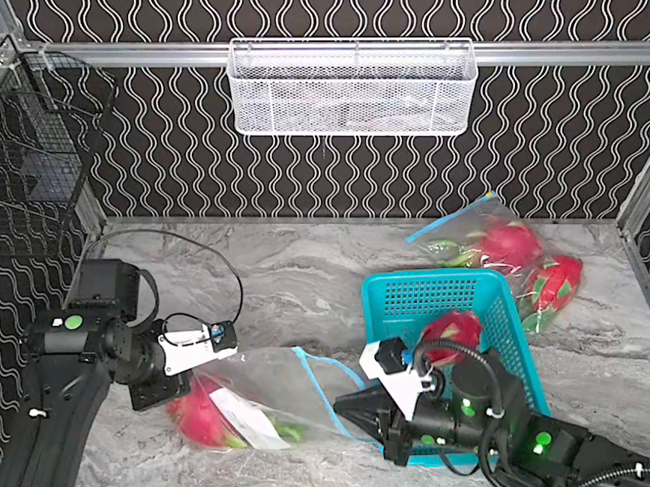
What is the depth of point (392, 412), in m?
0.64
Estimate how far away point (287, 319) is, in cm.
106.4
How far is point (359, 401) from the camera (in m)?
0.68
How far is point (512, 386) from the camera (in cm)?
56.1
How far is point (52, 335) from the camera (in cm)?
52.1
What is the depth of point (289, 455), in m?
0.90
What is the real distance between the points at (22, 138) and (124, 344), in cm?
64.8
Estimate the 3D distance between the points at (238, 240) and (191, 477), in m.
0.51
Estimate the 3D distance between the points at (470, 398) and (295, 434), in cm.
37.5
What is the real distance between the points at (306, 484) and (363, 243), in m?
0.53
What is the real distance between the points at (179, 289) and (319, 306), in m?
0.28
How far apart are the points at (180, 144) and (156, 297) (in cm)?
55.9
